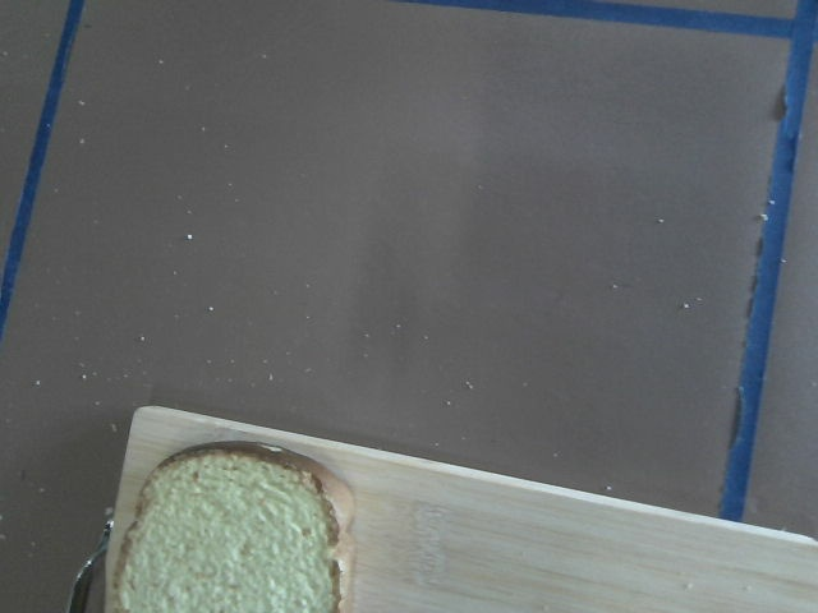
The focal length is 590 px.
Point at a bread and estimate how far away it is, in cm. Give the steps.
Position in the image: (239, 526)
Endpoints: (131, 527), (348, 527)
Apparent size = 348 − 131 = 217 px
Real size ≈ 10.7 cm
Depth = focal length × real size ÷ apparent size = 590 × 10.7 ÷ 217 = 29.1 cm
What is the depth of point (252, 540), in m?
0.28
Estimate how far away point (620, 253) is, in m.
0.29
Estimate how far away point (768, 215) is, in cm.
28.5
